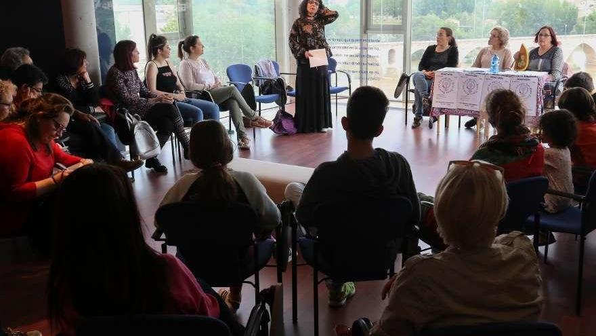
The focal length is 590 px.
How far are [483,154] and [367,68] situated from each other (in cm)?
622

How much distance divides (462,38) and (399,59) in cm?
95

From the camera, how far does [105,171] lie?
4.98 ft

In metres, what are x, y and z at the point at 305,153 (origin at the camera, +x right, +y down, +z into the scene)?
(0.08, -0.15, 6.16)

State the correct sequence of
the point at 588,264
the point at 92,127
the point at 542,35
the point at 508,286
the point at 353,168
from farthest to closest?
the point at 542,35, the point at 92,127, the point at 588,264, the point at 353,168, the point at 508,286

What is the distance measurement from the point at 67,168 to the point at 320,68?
4.05 m

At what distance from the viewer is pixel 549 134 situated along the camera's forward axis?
10.8 ft

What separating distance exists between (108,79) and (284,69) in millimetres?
4318

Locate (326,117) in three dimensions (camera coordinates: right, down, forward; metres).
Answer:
(0.34, -0.61, 7.20)

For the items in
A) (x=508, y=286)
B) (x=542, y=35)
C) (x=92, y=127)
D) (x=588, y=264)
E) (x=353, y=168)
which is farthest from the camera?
(x=542, y=35)

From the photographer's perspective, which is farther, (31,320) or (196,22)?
(196,22)

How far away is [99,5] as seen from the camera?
595 cm

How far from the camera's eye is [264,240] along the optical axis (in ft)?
9.34

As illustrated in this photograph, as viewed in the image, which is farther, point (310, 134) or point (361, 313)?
point (310, 134)

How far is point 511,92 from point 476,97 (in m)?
3.49

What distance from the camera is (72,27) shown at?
17.9ft

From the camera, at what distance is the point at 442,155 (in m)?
5.96

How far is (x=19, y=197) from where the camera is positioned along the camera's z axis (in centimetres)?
319

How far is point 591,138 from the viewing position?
355 centimetres

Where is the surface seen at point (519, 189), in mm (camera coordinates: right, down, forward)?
(1009, 99, 2695)

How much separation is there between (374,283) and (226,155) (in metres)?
1.23

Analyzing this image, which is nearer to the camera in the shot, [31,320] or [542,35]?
[31,320]

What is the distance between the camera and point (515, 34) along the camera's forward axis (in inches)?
318
